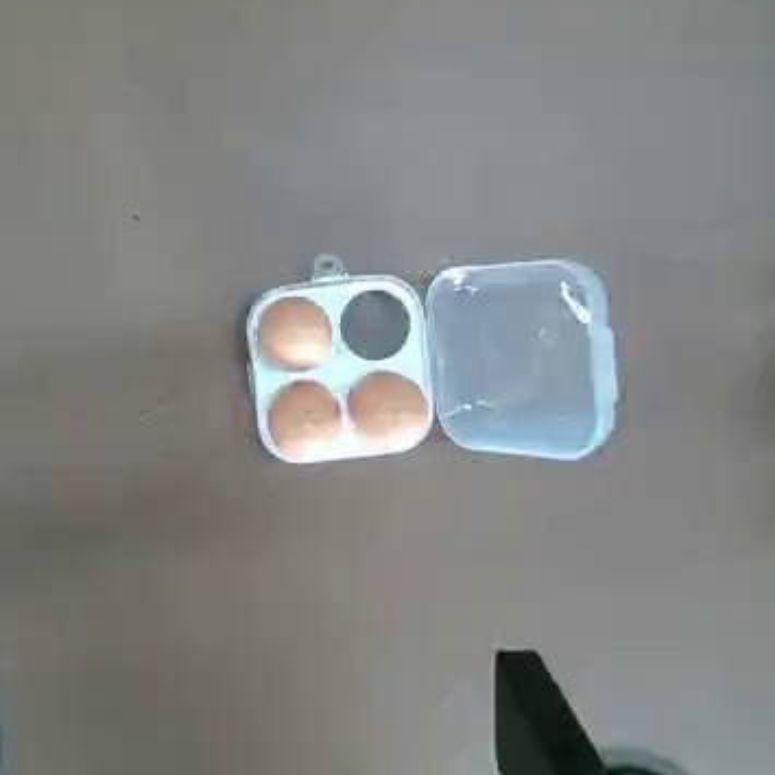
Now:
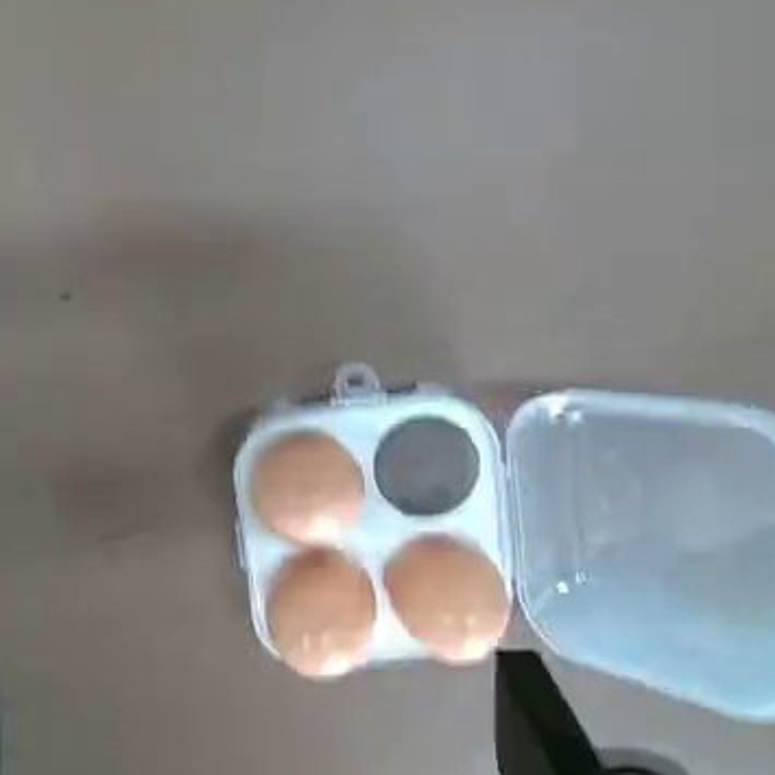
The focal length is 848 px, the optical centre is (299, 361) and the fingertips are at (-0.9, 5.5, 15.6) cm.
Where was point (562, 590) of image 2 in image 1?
[466, 408]
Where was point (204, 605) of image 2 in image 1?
[225, 435]
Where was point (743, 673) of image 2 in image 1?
[564, 433]
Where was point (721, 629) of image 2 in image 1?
[553, 409]
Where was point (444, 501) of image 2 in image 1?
[388, 349]
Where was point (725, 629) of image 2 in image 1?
[555, 408]
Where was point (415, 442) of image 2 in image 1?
[368, 308]
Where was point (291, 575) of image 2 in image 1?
[284, 394]
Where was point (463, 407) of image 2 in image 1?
[400, 284]
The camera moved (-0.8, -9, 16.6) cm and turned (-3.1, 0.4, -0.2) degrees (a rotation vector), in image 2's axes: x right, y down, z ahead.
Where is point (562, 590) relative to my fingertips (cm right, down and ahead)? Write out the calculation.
Match in image 1: (466, 408)
Lens distortion: small
Corrected for the turn = (466, 408) rotated by (3.1, -0.4, 0.2) degrees = (460, 363)
Parallax in y = 363 − 590 = -227 px
Pixels from centre = 363 − 361 = 2 px
Depth = (focal length × move down − pixels from centre × move ahead) ÷ parallax = (848 × (-9) − 2 × 16.6) ÷ (-227) = (-7632 − 33.2) ÷ (-227) = -7665.2 ÷ (-227) = 33.8 cm
Right of the camera = (x − centre x) × depth ÷ focal length = (562 − 299) × 33.8 ÷ 848 = 10.5 cm
Down from the camera = (y − centre y) × depth ÷ focal length = (590 − 361) × 33.8 ÷ 848 = 9.1 cm
Offset = (right, down, depth) − fingertips = (10.5, 9.1, 33.8) − (-0.9, 5.5, 15.6) = (11.4, 3.6, 18.2) cm
Between the fingers? no
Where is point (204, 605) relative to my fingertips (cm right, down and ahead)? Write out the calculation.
Match in image 1: (225, 435)
Lens distortion: small
Corrected for the turn = (225, 435) rotated by (3.1, -0.4, 0.2) degrees = (219, 389)
Parallax in y = 389 − 605 = -216 px
Pixels from centre = 389 − 361 = 28 px
Depth = (focal length × move down − pixels from centre × move ahead) ÷ parallax = (848 × (-9) − 28 × 16.6) ÷ (-216) = (-7632 − 464.8) ÷ (-216) = -8096.8 ÷ (-216) = 37.5 cm
Right of the camera = (x − centre x) × depth ÷ focal length = (204 − 299) × 37.5 ÷ 848 = -4.2 cm
Down from the camera = (y − centre y) × depth ÷ focal length = (605 − 361) × 37.5 ÷ 848 = 10.8 cm
Offset = (right, down, depth) − fingertips = (-4.2, 10.8, 37.5) − (-0.9, 5.5, 15.6) = (-3.3, 5.3, 21.9) cm
Between the fingers? no
